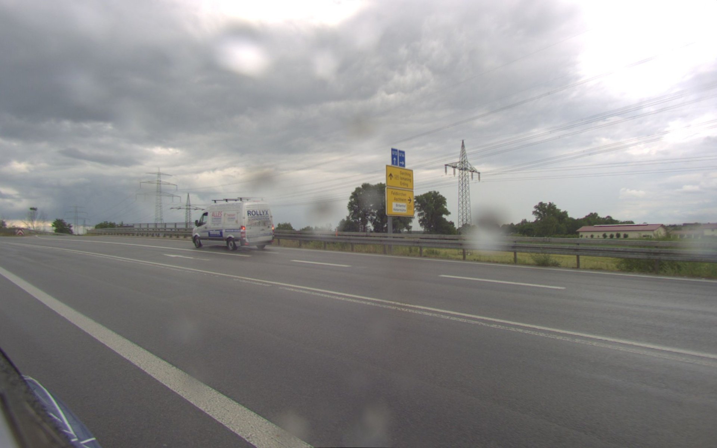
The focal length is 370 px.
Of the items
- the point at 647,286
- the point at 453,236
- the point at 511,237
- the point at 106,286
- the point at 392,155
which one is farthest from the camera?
the point at 392,155

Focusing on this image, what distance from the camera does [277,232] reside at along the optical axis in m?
17.9

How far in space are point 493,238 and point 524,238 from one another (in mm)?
1092

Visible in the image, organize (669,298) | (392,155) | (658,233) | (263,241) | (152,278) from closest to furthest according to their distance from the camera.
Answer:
1. (669,298)
2. (152,278)
3. (263,241)
4. (392,155)
5. (658,233)

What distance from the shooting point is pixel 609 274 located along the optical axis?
10.2 meters

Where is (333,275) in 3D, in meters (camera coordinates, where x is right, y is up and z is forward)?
(-0.54, -1.45, 10.49)

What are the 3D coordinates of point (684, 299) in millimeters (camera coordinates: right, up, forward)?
(6097, -1367, 6846)

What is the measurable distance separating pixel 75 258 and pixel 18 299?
11.4 meters

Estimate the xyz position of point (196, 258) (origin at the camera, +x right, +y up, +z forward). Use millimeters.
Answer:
(-6849, -1541, 16329)

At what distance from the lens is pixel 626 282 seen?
8926 mm

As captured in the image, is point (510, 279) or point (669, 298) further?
point (510, 279)

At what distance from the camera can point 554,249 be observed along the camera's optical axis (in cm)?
1238

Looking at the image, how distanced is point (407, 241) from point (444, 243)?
173 cm

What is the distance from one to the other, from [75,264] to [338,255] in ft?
34.9

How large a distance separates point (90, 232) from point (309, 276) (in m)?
58.9

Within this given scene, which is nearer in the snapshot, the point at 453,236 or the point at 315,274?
the point at 315,274

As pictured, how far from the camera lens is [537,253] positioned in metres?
12.8

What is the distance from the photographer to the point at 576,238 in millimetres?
12141

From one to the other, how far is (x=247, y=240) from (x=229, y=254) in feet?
3.55

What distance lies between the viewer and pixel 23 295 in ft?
27.3

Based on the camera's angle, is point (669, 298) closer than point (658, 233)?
Yes

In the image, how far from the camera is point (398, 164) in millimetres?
19543

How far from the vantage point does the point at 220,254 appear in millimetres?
18901
